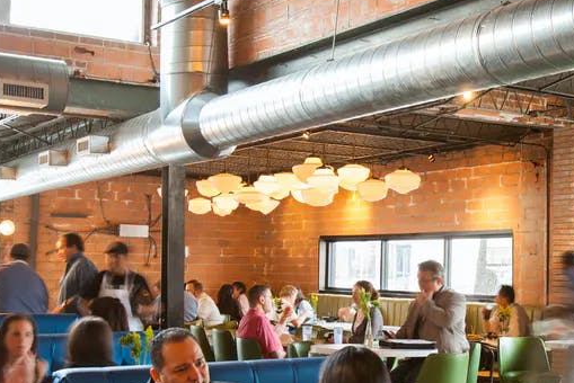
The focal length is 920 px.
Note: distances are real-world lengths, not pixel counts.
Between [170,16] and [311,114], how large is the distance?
2.01 m

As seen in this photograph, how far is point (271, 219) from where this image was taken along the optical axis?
17.1 metres

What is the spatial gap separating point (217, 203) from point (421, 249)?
3453 mm

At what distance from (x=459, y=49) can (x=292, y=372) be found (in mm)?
1935

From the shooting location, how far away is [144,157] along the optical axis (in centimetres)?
804

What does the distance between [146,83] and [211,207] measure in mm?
4987

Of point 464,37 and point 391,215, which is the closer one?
point 464,37

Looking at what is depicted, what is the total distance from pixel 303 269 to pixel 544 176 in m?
5.84

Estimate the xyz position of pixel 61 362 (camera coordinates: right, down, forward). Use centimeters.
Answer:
(-132, 100, 542)

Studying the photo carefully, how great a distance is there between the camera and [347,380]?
2397 mm

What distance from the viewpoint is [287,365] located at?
4001 millimetres

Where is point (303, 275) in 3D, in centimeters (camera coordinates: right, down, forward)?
(30, 146, 1597)

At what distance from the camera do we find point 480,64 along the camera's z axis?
185 inches

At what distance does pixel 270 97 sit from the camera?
6.25 m

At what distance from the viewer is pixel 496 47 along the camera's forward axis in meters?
4.57

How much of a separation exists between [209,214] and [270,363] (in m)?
12.7

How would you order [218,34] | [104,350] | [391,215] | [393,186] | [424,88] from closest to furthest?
[104,350], [424,88], [218,34], [393,186], [391,215]

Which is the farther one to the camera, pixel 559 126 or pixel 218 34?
pixel 559 126

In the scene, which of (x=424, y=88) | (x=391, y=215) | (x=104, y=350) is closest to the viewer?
(x=104, y=350)

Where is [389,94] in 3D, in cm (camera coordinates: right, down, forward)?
(59, -56, 535)

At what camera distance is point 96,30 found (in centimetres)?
985

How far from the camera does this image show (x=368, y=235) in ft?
47.4

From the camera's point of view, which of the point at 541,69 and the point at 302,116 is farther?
the point at 302,116
